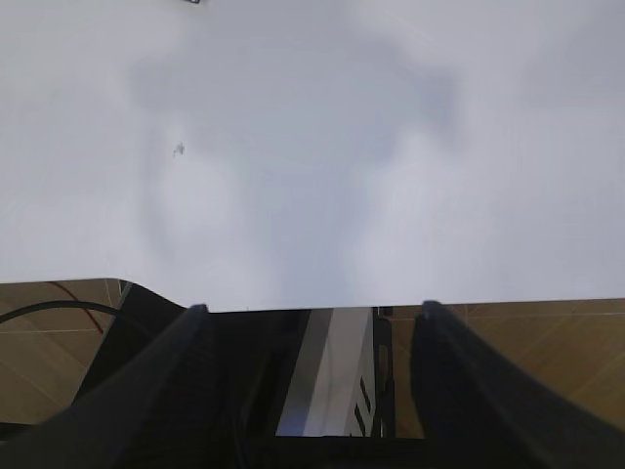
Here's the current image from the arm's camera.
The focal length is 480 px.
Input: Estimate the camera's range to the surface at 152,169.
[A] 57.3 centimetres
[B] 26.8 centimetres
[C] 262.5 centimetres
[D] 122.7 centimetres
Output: [B] 26.8 centimetres
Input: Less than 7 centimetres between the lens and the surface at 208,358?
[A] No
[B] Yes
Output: [A] No
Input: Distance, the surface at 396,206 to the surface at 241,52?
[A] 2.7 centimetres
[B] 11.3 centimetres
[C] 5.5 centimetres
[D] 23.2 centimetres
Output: [B] 11.3 centimetres
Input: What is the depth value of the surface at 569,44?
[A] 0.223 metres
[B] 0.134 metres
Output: [A] 0.223 metres
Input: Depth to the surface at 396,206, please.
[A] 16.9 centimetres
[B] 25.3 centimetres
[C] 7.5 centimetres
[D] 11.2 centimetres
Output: [B] 25.3 centimetres
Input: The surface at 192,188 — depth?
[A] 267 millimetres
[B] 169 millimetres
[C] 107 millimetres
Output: [A] 267 millimetres
